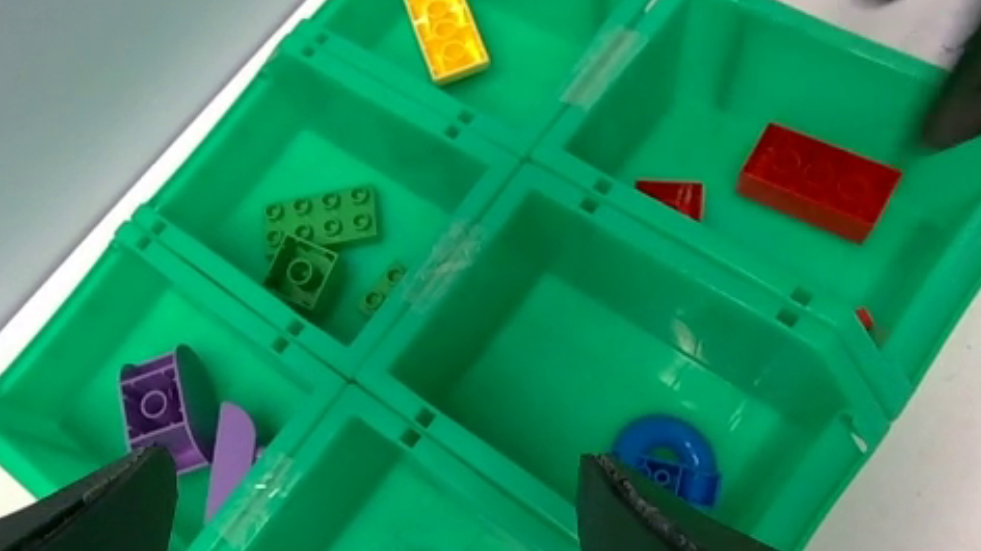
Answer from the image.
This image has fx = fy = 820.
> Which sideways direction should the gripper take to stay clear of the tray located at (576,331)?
Left.
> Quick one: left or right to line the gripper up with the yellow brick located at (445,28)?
Right.
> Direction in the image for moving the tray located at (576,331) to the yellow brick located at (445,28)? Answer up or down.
Up.
